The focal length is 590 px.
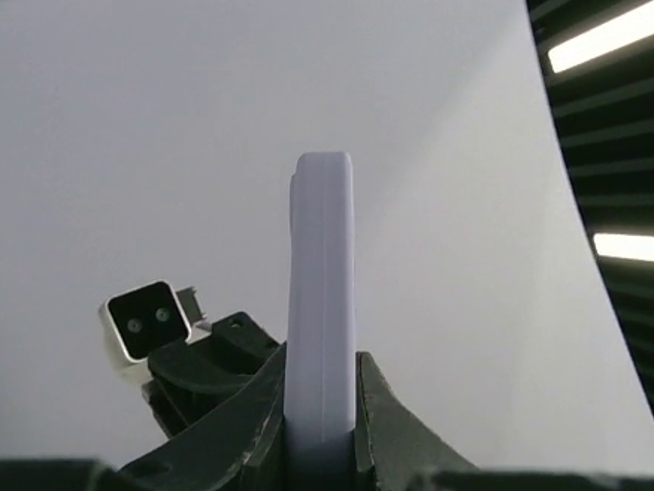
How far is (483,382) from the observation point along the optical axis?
91.9 centimetres

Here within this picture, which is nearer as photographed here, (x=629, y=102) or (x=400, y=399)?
(x=400, y=399)

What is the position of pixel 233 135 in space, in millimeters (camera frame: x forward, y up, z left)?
(821, 150, 127)

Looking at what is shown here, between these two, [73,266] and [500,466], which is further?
[500,466]

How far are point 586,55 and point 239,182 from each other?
216.2 centimetres

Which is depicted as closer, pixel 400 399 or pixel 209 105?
pixel 209 105

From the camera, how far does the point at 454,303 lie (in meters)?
0.911

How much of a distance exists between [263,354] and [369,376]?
204 mm

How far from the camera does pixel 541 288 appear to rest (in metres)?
0.941

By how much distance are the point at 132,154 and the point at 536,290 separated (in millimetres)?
644

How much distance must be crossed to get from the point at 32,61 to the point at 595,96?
7.797 ft

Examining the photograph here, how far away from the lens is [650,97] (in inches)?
88.71

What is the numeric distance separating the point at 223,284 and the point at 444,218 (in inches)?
13.69

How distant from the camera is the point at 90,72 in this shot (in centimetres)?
77.8

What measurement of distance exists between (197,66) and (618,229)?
2.485 metres

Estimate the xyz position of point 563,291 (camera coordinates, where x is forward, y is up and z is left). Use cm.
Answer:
(94.9, -7.6, -39.0)

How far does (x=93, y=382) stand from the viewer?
78.7cm

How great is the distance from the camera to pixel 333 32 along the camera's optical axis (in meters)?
0.851

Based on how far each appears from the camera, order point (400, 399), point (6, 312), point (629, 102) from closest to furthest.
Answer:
point (6, 312) < point (400, 399) < point (629, 102)

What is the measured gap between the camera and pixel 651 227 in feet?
8.208

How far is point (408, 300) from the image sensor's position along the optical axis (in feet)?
2.933

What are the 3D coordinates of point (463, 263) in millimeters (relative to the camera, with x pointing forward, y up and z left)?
(913, -29, -214)

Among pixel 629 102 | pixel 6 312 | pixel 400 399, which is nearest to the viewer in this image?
pixel 6 312
